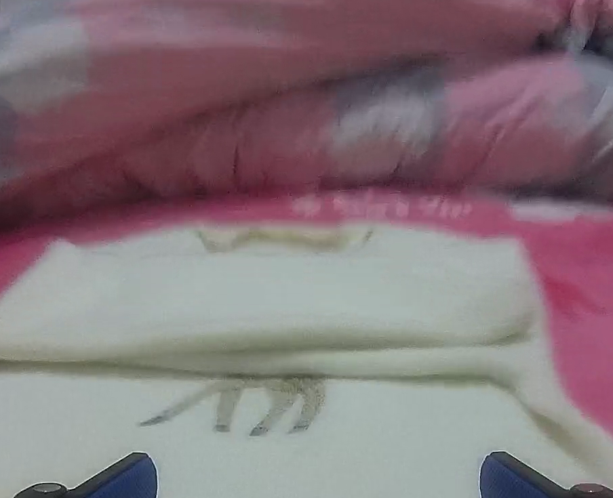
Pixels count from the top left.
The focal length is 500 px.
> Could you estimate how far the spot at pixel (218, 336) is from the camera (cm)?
It's about 28.2cm away.
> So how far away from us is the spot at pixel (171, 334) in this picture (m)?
Roughly 0.286m.
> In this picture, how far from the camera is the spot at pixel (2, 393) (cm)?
Its depth is about 27.6cm.
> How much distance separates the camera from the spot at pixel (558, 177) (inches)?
I'd say 23.7in.
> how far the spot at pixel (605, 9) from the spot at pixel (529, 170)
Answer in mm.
Looks like 360mm.
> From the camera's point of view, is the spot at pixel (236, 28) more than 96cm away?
nope
